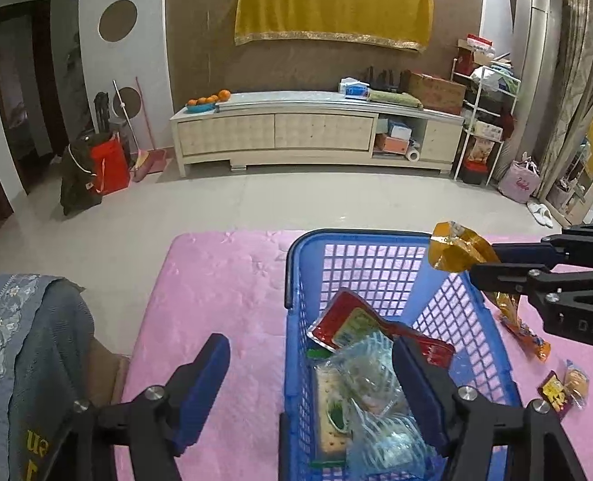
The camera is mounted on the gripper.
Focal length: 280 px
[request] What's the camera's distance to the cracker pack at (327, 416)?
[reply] roughly 0.24 metres
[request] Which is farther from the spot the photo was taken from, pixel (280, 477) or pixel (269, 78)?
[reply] pixel (269, 78)
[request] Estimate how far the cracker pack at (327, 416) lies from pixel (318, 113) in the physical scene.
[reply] roughly 1.42 metres
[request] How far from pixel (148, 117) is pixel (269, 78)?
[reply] roughly 0.84 metres
